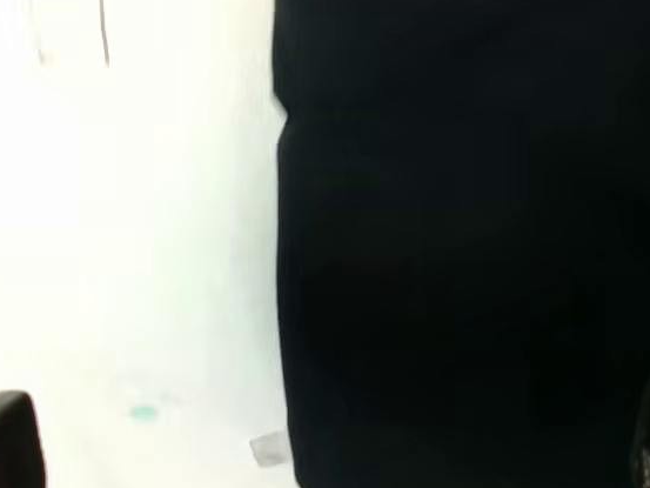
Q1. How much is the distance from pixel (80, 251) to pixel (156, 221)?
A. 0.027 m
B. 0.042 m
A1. A

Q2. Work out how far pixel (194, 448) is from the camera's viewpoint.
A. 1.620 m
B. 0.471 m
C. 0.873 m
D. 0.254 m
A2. D

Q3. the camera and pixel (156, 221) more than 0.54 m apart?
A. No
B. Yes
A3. A

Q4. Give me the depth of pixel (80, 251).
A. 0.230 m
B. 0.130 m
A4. A

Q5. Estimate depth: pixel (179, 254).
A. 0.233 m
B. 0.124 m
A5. A

